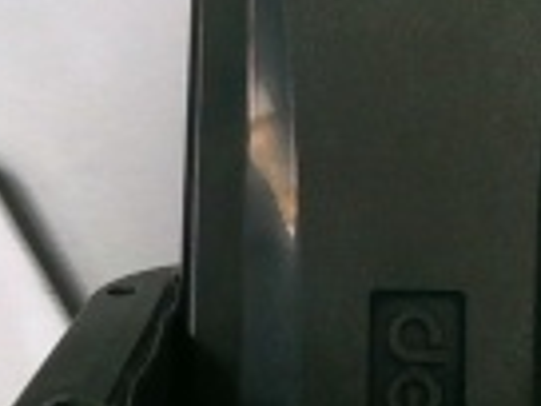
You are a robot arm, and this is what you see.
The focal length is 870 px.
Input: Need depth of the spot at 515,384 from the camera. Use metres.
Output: Roughly 0.076 metres.
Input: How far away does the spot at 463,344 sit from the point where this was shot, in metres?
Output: I'd say 0.077 metres.
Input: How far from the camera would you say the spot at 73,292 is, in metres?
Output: Depth: 0.179 metres.
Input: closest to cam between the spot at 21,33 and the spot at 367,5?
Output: The spot at 367,5 is in front.
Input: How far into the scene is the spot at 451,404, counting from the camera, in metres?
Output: Maybe 0.076 metres.
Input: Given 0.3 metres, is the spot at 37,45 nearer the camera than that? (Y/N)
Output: Y.
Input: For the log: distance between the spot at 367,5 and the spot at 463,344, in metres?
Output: Best guess: 0.032 metres.
